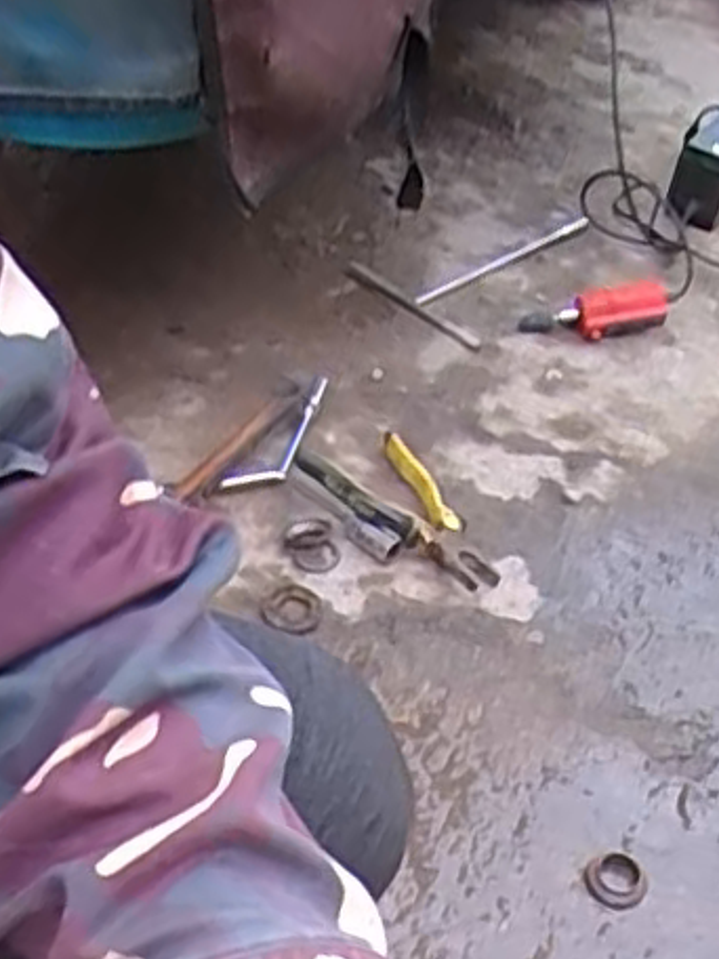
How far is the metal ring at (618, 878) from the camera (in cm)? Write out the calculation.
Edge pixels: (582, 881), (647, 881)
Real span parallel to the image plane ~ 4.3 cm
Apparent span = 647 - 582 = 65 px
Focal length ~ 1180 px
Depth = focal length * real span / apparent span = 1180 * 4.3 / 65 = 78.1 cm
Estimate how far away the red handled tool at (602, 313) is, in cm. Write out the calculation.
Edge pixels: (517, 330), (669, 298)
Real span parallel to the image plane ~ 15.6 cm
Apparent span = sqrt((669 - 517)**2 + (330 - 298)**2) = 155 px
Depth = focal length * real span / apparent span = 1180 * 15.6 / 155 = 118.8 cm
